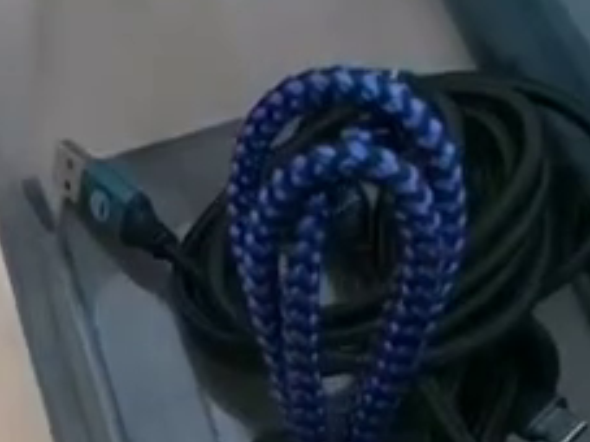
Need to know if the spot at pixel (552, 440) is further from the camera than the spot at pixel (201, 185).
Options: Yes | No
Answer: No
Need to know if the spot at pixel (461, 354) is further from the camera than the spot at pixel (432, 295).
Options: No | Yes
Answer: Yes
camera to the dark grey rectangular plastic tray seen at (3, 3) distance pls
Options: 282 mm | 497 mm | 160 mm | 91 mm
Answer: 160 mm
